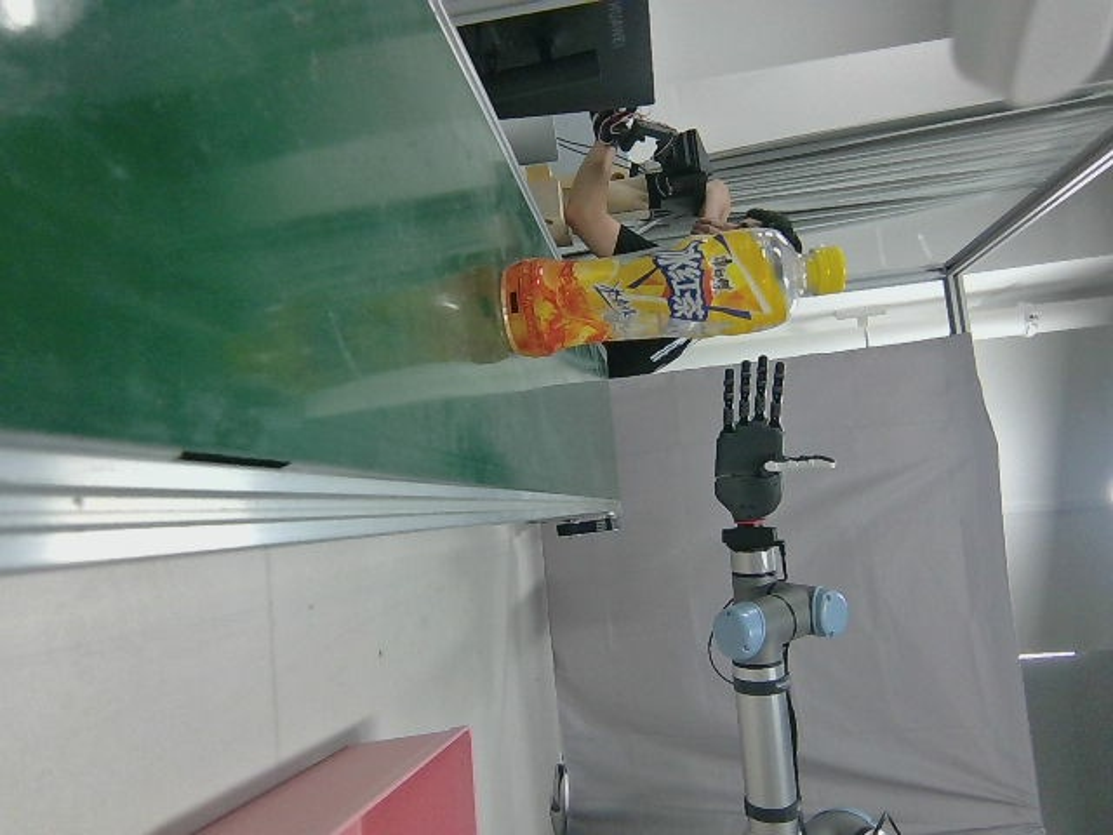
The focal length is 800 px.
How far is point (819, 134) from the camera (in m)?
2.683
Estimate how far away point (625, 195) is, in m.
2.221
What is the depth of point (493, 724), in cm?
115.2
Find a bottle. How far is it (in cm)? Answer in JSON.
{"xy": [733, 282], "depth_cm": 51.4}
